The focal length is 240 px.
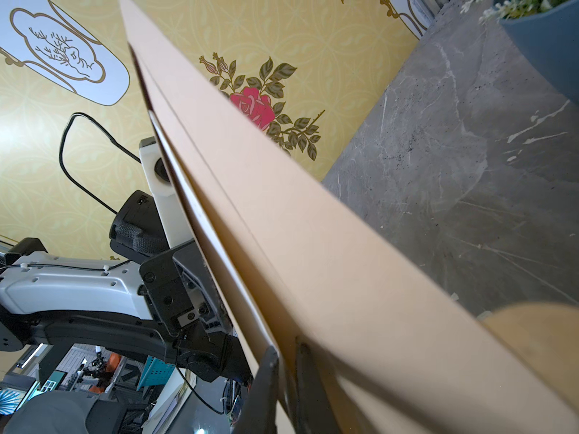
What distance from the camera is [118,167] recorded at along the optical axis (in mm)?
555

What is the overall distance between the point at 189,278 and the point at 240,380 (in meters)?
0.341

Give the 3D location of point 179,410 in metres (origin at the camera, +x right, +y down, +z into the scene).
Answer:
(-0.289, 0.472, 0.626)

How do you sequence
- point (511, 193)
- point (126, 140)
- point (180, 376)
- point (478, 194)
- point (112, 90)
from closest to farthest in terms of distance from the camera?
point (511, 193), point (478, 194), point (112, 90), point (126, 140), point (180, 376)

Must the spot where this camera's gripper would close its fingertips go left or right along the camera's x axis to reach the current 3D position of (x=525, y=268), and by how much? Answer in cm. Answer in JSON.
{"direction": "right", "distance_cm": 19.7}

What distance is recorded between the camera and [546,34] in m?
0.170

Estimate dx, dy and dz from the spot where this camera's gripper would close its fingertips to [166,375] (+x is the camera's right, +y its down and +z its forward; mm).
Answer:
(-429, 466, 740)

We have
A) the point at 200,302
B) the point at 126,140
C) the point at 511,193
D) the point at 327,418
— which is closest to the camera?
the point at 327,418

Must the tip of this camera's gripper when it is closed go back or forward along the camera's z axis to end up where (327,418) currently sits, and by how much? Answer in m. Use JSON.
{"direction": "back", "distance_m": 0.033}

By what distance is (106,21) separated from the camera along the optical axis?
46.0 centimetres

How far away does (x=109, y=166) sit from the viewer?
550 millimetres

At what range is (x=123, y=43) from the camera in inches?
18.79

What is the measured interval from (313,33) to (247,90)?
186mm

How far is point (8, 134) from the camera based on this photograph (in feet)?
1.590

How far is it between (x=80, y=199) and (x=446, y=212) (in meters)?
0.725

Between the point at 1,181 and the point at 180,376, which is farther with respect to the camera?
the point at 180,376

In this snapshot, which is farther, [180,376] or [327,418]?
[180,376]

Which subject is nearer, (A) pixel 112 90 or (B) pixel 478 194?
(B) pixel 478 194

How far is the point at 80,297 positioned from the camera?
11.33 inches

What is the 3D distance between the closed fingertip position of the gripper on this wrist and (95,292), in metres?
0.301

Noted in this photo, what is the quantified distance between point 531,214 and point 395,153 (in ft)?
0.721

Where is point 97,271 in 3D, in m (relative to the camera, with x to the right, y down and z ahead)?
(-0.231, 0.061, 0.284)

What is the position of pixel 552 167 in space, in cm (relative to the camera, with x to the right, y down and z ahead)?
(23.6, -4.2, 22.7)

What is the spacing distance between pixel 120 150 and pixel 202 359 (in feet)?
1.517

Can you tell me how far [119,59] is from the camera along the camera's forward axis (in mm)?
486

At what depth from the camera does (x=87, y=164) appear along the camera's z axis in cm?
53.7

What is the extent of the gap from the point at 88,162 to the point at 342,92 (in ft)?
2.003
